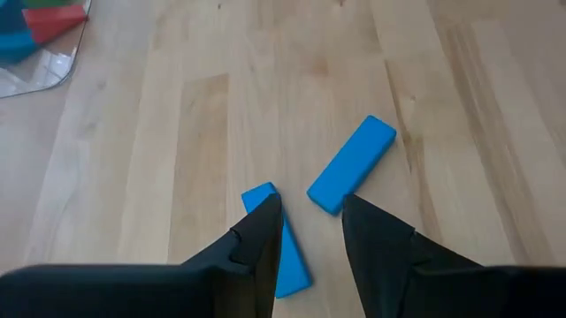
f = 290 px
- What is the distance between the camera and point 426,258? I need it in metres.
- It's about 0.060 metres away.
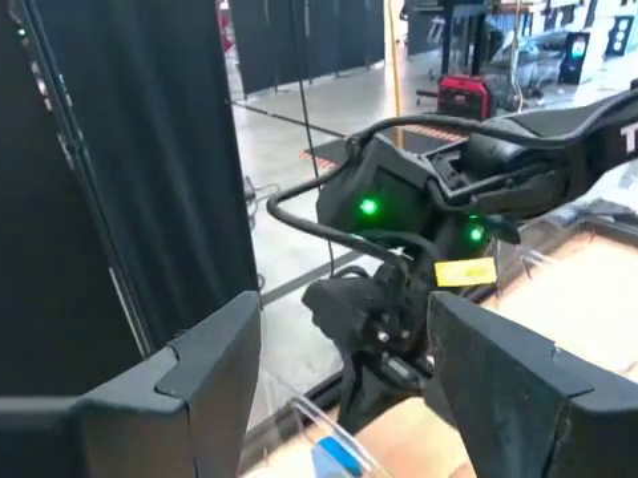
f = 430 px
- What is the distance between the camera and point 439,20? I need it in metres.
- It's about 4.596 metres away.
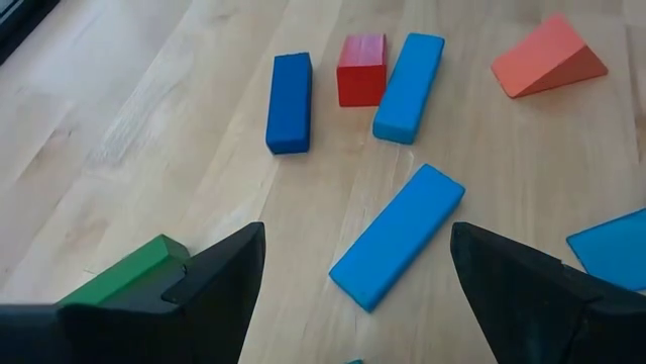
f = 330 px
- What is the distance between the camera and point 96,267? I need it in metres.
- It's about 0.190 metres away.
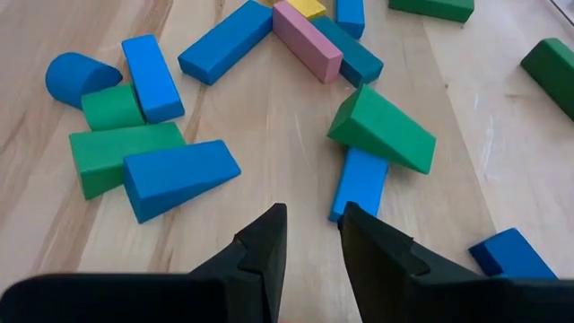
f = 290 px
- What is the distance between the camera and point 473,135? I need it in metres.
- It's about 0.208 metres away.
